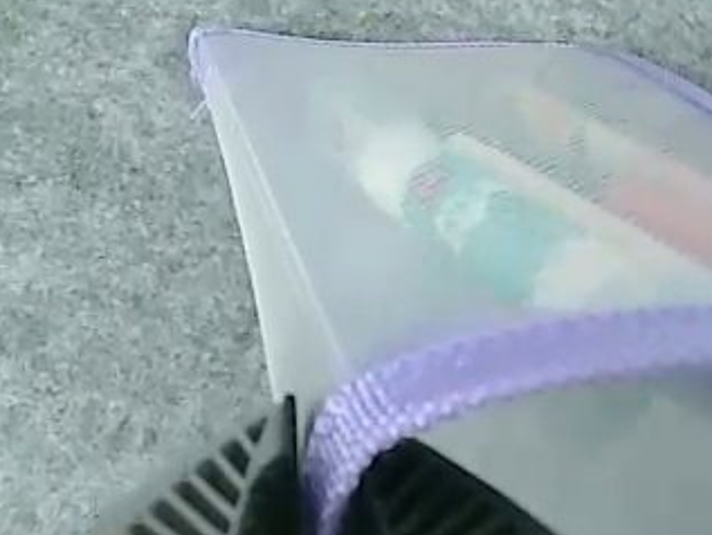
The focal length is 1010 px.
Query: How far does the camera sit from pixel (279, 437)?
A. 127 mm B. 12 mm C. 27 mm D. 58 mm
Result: A
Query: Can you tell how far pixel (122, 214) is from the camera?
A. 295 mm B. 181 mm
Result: A
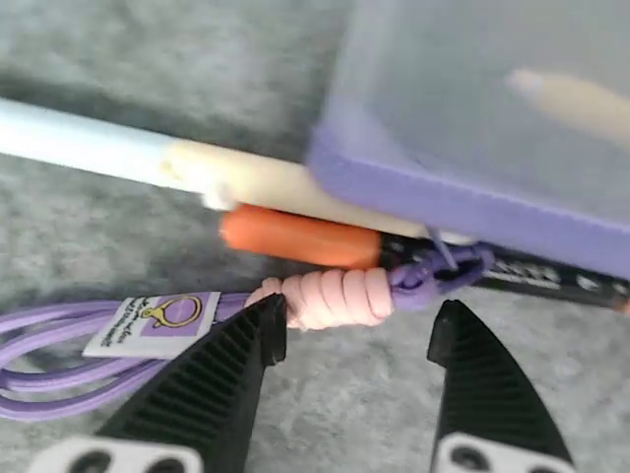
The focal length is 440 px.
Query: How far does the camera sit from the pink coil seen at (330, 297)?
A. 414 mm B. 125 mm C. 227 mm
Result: B
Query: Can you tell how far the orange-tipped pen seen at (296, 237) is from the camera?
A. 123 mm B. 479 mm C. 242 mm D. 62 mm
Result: A
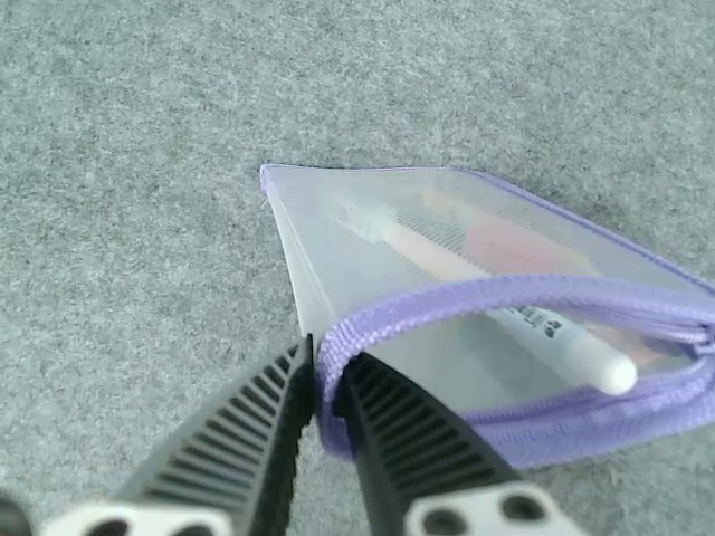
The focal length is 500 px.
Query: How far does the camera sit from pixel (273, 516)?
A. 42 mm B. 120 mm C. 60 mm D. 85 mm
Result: D
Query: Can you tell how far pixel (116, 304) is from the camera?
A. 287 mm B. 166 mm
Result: A
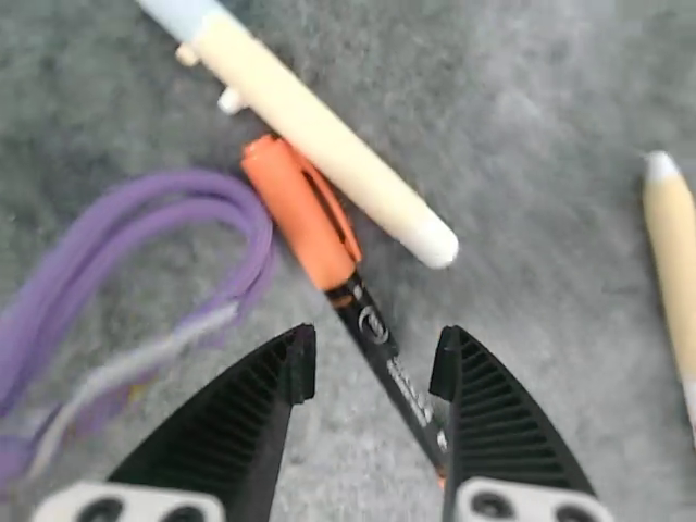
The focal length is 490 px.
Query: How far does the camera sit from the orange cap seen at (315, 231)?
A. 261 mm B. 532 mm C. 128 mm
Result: C
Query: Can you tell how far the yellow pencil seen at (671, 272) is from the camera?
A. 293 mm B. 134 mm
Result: B
